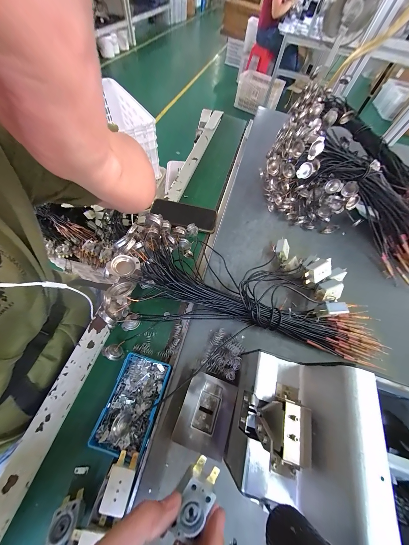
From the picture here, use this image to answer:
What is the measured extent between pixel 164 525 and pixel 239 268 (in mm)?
322

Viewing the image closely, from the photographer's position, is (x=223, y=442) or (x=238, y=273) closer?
(x=223, y=442)

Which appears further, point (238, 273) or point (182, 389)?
point (238, 273)

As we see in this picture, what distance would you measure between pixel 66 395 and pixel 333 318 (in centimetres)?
43.9

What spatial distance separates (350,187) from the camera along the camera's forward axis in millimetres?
376

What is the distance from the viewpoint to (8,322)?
227 mm

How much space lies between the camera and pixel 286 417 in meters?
0.17

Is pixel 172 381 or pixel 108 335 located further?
pixel 108 335

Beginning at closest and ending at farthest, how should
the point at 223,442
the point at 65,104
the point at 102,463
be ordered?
the point at 65,104 → the point at 223,442 → the point at 102,463

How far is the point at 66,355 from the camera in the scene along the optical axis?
307 millimetres

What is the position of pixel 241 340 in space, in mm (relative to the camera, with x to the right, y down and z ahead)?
(64, 116, 305)

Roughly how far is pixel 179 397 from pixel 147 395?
0.05 meters

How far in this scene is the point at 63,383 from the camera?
0.27m

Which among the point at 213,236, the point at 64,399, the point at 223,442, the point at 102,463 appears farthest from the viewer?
the point at 213,236

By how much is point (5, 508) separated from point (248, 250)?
501mm

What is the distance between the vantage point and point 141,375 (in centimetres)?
28.1

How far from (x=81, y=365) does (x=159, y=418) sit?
5.86 inches

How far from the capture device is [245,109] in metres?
1.91

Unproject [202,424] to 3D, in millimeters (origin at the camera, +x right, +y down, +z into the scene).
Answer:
(-2, 196, 231)

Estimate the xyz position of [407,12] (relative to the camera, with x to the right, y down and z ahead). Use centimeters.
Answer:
(70.0, -89.9, 62.1)

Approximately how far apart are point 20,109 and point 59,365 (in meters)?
0.36

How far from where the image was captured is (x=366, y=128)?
0.47 m

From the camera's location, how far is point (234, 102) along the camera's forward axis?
1.97m
